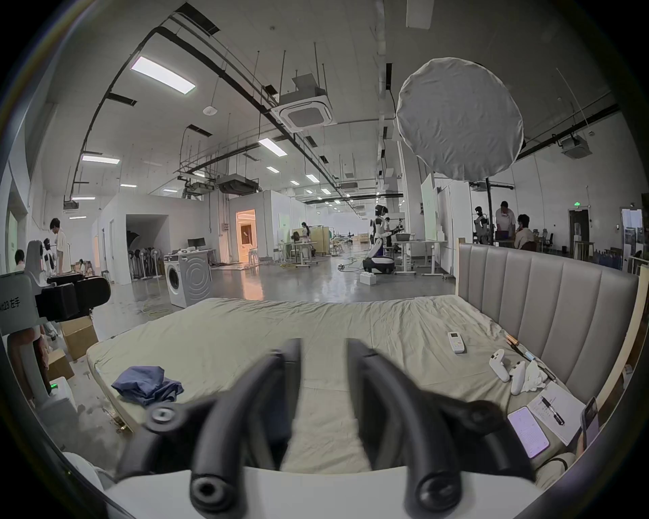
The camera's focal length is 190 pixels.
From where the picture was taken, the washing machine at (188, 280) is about 238 cm away.
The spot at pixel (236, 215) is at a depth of 756 cm.
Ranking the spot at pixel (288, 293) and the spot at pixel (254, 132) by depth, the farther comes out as the spot at pixel (254, 132).
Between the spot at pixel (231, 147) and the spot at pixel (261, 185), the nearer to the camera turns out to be the spot at pixel (231, 147).
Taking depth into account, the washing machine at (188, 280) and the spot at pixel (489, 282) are 329 cm apart.
